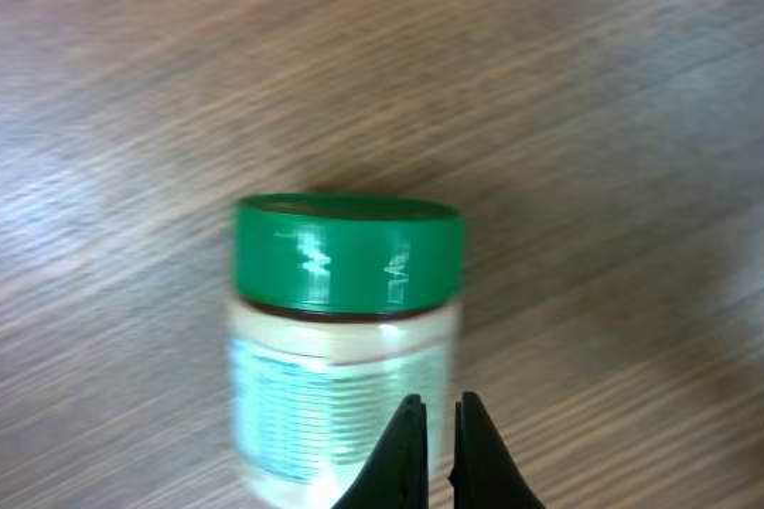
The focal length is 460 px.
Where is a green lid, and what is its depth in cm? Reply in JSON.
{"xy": [340, 253], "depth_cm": 11.9}
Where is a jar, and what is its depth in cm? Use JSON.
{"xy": [344, 308], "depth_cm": 12.1}
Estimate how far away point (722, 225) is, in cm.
19.6
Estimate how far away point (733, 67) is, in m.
0.181
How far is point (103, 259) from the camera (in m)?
0.161
